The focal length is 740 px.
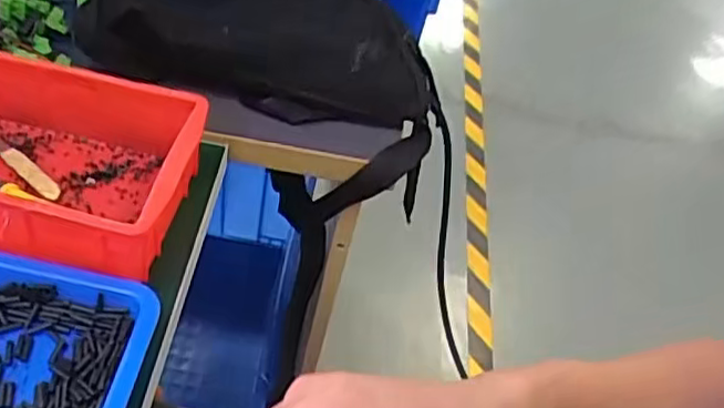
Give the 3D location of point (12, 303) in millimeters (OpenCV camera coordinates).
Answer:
(-201, 56, 400)

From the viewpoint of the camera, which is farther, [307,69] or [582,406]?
[307,69]

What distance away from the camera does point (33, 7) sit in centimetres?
58.8

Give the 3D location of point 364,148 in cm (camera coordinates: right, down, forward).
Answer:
(0.1, -4.5, 60.6)

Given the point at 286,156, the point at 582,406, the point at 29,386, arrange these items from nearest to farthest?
the point at 582,406
the point at 29,386
the point at 286,156

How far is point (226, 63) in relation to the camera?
0.58 metres

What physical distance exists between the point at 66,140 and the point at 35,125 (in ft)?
0.09

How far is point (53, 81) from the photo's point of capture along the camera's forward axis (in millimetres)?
497

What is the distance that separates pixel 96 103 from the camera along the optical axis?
1.668ft

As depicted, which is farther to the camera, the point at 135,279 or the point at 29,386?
the point at 135,279

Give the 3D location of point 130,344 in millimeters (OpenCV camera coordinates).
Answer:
(-128, 77, 390)

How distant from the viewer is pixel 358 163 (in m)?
0.56

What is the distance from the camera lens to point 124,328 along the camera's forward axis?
39.9cm

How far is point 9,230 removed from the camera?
0.41 meters

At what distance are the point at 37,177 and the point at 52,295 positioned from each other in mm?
109

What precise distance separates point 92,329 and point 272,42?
0.880ft

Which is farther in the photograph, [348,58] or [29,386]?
[348,58]

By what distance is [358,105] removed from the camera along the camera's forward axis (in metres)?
0.58

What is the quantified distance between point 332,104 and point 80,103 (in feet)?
0.62

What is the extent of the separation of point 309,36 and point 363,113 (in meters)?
0.07

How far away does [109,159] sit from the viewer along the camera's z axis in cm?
51.3

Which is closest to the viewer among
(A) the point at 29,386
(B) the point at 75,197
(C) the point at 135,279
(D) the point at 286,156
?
(A) the point at 29,386

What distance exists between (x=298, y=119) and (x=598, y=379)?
1.036 ft
